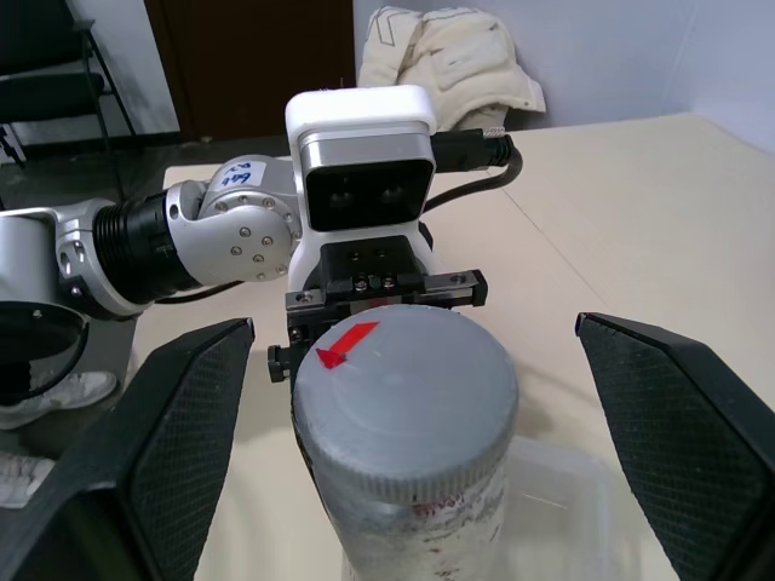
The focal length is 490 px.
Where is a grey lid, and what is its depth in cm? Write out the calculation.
Location: (405, 424)
Endpoints: (294, 404), (516, 404)
Size in the image = 516 - 294 = 222 px
Real size: about 4.2 cm
Distance = focal length * real size / size in the image = 490 * 4.2 / 222 = 9.3 cm
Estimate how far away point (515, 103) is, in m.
1.03
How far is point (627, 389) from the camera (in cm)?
8.6
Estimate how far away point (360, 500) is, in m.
0.08
